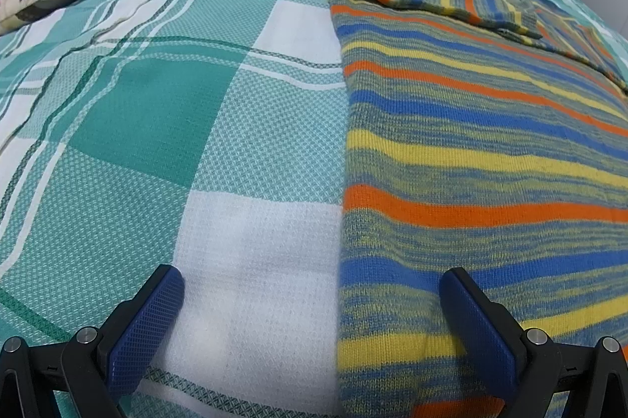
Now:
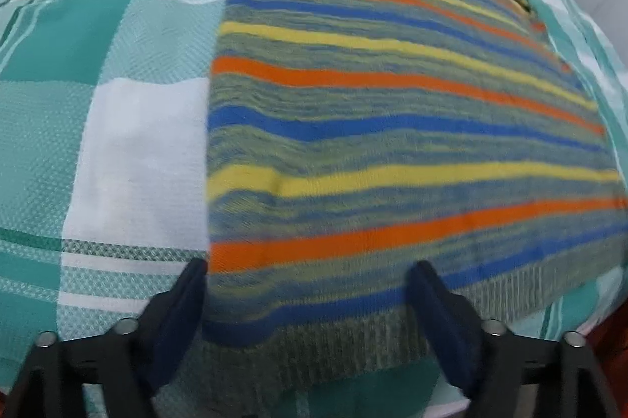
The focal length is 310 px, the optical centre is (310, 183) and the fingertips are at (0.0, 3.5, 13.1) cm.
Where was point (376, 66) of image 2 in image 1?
[516, 195]
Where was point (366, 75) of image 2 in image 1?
[506, 209]
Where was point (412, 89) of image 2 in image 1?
[550, 222]
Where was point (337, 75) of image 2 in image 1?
[477, 212]
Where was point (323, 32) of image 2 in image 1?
[463, 149]
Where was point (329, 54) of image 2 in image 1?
[469, 182]
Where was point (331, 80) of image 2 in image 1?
[471, 221]
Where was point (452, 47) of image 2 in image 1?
[583, 159]
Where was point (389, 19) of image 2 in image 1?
[525, 127]
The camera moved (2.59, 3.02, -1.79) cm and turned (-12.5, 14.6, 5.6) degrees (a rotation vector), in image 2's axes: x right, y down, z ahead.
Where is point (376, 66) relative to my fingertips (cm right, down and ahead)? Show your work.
In image 1: (516, 195)
Lens distortion: too large to triangulate
Estimated depth ≈ 14.9 cm
Right of the camera ≈ 3.4 cm
Down from the camera ≈ -6.0 cm
From the fingertips = (right, down, depth) - fingertips = (3.4, -6.0, 14.9) - (0.0, 3.5, 13.1) = (3.4, -9.5, 1.8) cm
Between the fingers? no
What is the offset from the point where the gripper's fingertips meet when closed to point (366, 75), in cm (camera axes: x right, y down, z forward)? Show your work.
In image 1: (506, 209)
Lens distortion: too large to triangulate
Estimated depth ≈ 14.4 cm
Right of the camera ≈ 2.7 cm
Down from the camera ≈ -5.3 cm
From the fingertips = (right, down, depth) - fingertips = (2.7, -5.3, 14.4) - (0.0, 3.5, 13.1) = (2.7, -8.8, 1.3) cm
Between the fingers? no
